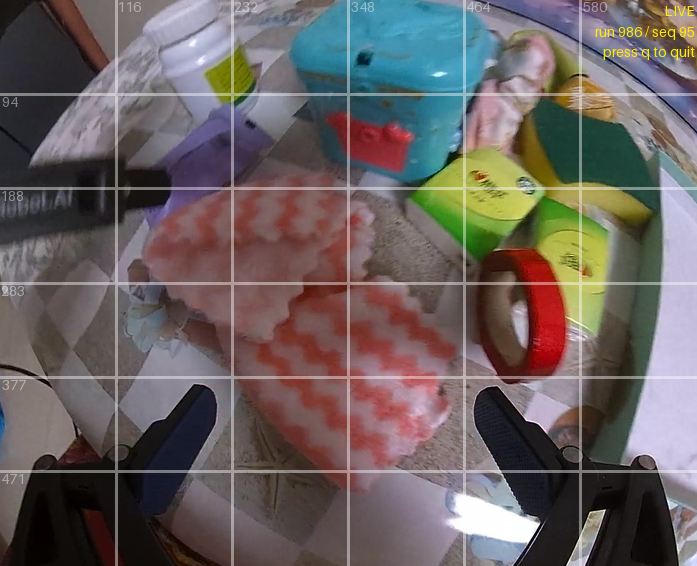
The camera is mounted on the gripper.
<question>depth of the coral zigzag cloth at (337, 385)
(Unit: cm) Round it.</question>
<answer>About 12 centimetres.</answer>
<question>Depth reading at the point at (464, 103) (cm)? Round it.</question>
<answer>About 11 centimetres.</answer>
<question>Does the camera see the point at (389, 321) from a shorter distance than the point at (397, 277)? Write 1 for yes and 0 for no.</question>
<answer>1</answer>
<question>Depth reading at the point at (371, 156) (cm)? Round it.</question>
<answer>15 centimetres.</answer>
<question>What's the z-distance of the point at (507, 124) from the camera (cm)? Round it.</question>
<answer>The camera is 12 centimetres from the point at (507, 124).</answer>
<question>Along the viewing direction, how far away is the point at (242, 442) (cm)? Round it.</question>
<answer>It's roughly 14 centimetres from the lens.</answer>
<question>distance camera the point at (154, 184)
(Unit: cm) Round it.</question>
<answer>About 11 centimetres.</answer>
